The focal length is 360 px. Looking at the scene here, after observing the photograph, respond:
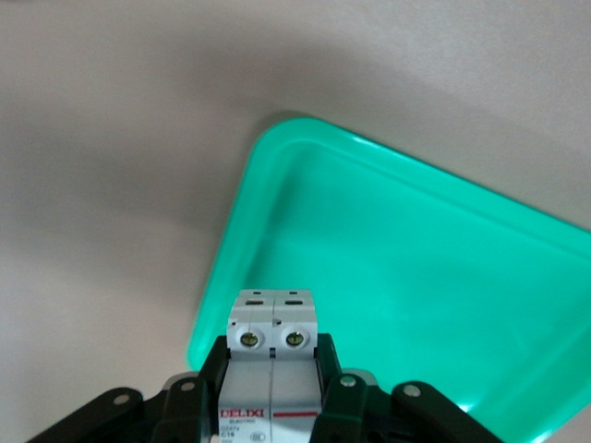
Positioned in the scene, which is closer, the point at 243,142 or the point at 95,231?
the point at 243,142

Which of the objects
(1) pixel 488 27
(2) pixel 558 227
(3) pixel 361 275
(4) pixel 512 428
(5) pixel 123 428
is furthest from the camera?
(4) pixel 512 428

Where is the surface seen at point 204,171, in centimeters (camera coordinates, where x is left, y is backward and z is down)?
(7.0, -26.7, -3.9)

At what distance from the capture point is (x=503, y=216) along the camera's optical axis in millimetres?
230

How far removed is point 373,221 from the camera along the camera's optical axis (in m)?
0.270

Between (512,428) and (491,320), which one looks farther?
(512,428)

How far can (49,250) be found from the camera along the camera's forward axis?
31.4 centimetres

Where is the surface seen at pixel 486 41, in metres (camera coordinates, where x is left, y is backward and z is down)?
(-0.113, -0.213, -0.109)

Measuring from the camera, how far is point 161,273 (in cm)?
31.3

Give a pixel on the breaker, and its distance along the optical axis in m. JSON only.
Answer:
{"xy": [273, 343], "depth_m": 0.139}

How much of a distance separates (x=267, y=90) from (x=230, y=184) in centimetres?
7.4

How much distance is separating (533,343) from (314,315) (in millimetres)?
262

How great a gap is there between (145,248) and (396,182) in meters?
0.212

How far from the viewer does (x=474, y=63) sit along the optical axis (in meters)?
0.218

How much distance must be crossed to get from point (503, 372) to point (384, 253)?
17.0 centimetres

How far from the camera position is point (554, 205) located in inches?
9.94

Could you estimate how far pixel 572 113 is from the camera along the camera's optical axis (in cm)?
22.6

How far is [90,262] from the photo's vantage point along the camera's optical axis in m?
0.316
